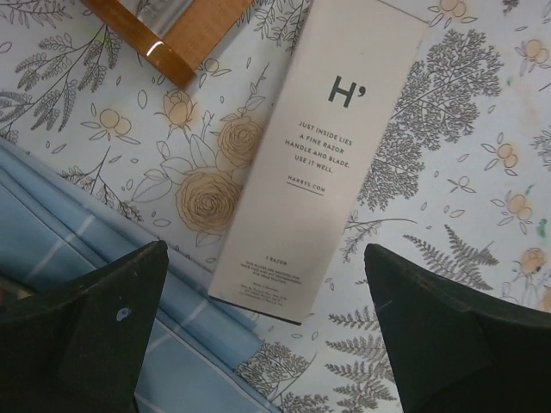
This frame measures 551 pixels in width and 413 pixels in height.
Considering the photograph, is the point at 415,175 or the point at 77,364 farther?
the point at 415,175

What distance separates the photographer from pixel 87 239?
0.625 ft

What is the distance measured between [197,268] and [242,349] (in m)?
0.06

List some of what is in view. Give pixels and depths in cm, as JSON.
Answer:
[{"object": "blue cloth", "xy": [77, 249], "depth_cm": 18.9}]

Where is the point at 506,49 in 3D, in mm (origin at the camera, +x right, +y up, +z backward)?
(141, 95, -197)

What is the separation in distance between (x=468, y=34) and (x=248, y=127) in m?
0.14

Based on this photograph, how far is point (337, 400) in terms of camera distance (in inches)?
9.36

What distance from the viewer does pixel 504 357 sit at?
6.2cm

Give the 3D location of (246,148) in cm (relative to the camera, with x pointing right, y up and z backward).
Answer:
(-1.3, 3.5, -19.6)

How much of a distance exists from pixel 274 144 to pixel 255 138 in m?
0.04

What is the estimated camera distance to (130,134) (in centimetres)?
18.9

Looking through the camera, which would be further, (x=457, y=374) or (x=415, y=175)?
(x=415, y=175)

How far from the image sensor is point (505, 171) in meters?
0.21

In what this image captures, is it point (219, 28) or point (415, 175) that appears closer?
point (219, 28)

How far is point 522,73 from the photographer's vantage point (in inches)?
7.91

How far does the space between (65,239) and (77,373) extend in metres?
0.13

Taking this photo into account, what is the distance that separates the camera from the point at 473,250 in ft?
0.73

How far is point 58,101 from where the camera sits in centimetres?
18.2
